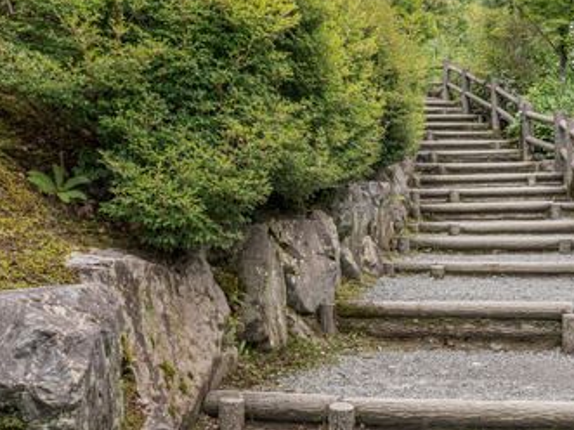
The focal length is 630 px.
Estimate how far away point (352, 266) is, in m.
6.188
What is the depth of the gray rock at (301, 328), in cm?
480.5
